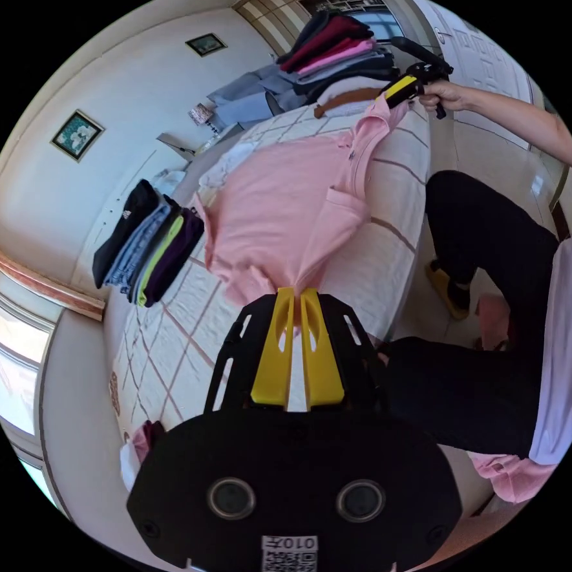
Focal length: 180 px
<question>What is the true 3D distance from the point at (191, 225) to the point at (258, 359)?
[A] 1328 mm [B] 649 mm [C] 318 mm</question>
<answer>[B] 649 mm</answer>
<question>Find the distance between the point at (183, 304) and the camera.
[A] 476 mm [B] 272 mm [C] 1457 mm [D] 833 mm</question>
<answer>[A] 476 mm</answer>
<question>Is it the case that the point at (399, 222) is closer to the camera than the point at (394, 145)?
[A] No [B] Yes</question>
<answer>[B] Yes</answer>
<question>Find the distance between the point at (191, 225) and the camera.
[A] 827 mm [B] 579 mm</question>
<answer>[B] 579 mm</answer>
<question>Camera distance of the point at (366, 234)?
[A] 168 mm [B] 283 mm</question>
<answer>[B] 283 mm</answer>
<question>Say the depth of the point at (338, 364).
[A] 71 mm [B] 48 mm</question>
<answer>[A] 71 mm</answer>
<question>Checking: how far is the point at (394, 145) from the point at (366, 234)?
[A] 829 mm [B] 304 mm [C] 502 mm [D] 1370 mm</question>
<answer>[B] 304 mm</answer>
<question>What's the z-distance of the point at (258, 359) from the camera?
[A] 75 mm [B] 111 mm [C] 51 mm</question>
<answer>[A] 75 mm</answer>
